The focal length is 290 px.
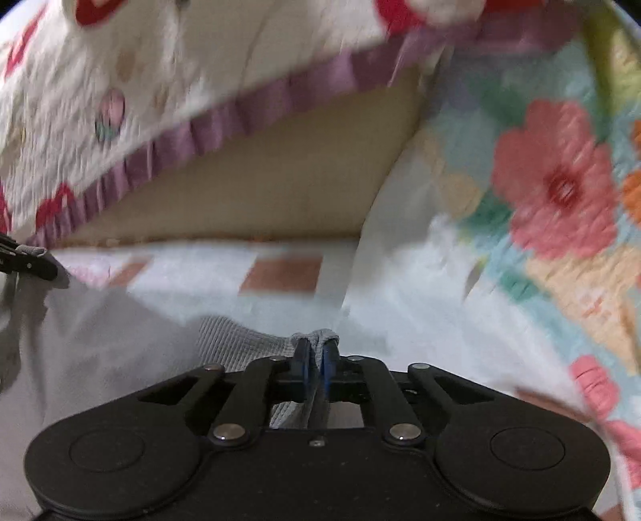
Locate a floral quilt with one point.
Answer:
(552, 180)

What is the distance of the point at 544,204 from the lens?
0.192 m

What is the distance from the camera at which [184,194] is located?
12.40 inches

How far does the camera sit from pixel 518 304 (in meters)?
0.185

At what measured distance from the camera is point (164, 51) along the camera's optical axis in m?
0.223

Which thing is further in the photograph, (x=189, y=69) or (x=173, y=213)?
(x=173, y=213)

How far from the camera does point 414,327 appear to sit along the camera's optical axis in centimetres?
19.6

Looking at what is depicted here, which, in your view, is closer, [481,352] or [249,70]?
[481,352]

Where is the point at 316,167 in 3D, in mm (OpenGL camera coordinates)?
(2, 115, -279)

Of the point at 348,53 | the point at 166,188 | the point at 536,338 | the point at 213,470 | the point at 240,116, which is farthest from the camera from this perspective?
the point at 166,188

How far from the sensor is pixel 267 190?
302 millimetres

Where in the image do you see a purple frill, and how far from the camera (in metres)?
(208, 132), 0.261 metres

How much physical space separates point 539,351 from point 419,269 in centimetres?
12.3

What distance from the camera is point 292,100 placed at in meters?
0.229

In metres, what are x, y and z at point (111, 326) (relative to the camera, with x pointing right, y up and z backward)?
(-0.171, -0.035, -0.210)

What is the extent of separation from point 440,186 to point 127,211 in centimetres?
37.8

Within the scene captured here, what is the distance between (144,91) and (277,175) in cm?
19.9

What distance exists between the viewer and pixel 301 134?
25.8 centimetres

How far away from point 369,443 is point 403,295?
17.7cm
